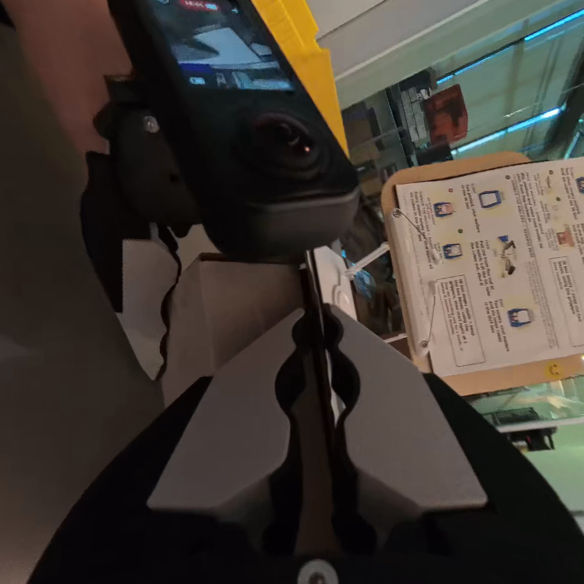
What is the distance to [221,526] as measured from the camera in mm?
57

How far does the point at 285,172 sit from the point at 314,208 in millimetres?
11

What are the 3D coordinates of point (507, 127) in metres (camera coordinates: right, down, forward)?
(2.928, -2.167, 4.778)

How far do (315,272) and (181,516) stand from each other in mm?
142

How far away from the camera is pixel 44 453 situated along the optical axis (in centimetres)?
16.6

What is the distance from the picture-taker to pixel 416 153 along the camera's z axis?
3863 mm

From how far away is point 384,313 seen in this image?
349.3cm

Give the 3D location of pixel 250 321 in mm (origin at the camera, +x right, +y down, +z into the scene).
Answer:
(-17, 14, 159)

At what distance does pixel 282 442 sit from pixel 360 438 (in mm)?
17

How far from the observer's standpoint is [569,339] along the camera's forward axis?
1.445 ft

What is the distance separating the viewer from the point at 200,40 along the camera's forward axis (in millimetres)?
114

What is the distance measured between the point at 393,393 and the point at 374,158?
4384 mm

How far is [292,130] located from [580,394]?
5.466 m

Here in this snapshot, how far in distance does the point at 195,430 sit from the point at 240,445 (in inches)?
0.47

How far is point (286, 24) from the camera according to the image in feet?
1.581

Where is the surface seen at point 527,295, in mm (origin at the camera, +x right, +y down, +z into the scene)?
(331, 6, 463)

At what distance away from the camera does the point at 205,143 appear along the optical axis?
0.093 metres

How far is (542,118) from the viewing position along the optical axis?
4.707m
